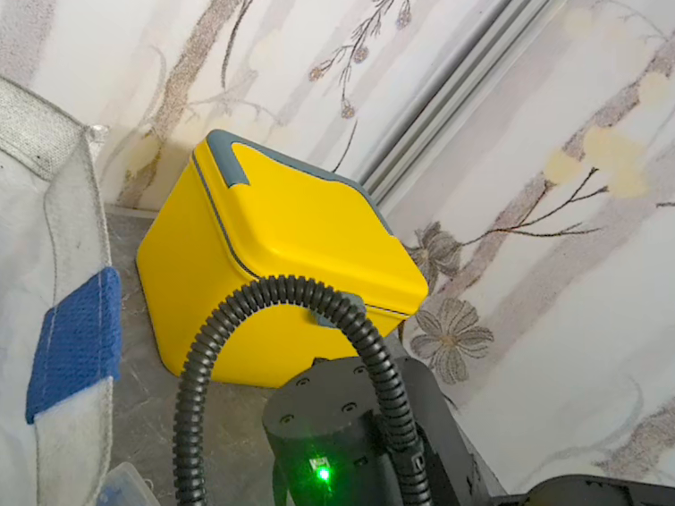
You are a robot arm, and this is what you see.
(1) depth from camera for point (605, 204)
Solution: 30.0 inches
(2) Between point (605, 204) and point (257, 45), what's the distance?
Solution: 16.8 inches
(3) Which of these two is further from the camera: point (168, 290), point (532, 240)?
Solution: Point (532, 240)
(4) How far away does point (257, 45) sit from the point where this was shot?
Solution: 24.0 inches
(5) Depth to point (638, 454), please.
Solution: 29.0 inches
